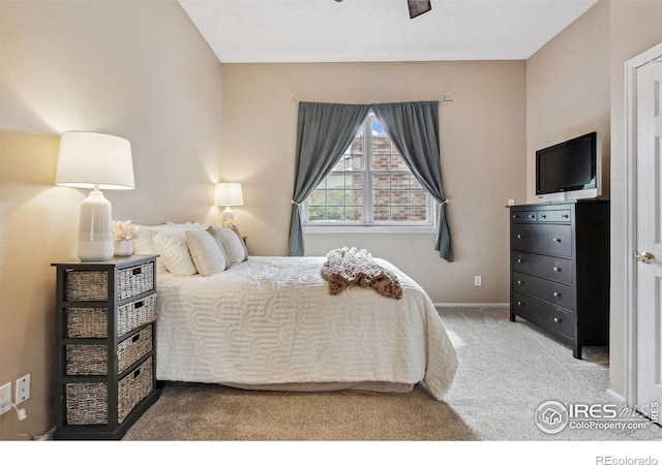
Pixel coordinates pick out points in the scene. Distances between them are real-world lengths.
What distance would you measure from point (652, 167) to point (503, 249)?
2.35 m

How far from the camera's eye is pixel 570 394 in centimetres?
193

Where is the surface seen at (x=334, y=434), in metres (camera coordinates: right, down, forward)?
(0.02, 0.98, 1.56)

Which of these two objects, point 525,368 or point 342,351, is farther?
point 525,368

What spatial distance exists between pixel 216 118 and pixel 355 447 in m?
3.81

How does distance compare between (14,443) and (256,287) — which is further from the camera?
(256,287)

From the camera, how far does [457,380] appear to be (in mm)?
2084

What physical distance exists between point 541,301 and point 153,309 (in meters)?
3.07

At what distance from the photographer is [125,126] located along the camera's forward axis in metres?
2.13

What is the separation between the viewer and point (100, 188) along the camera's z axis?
1803 millimetres

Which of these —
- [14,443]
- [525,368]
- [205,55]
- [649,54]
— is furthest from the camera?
[205,55]

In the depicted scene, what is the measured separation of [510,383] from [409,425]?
0.86m

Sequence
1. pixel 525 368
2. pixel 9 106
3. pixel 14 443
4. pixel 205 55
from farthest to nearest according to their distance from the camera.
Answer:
pixel 205 55 → pixel 525 368 → pixel 9 106 → pixel 14 443

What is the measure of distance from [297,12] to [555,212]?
2891 mm

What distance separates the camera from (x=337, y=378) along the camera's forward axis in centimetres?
184

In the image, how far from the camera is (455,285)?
12.9 feet

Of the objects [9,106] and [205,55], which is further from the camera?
[205,55]

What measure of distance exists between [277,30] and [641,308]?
363 cm

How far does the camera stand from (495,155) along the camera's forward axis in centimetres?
389

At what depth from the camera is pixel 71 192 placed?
1.68m

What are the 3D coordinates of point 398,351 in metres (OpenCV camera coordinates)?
(0.39, 0.68, 1.83)

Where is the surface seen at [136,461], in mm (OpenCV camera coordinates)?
(-435, 512, 717)

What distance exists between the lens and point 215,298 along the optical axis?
1.86 meters
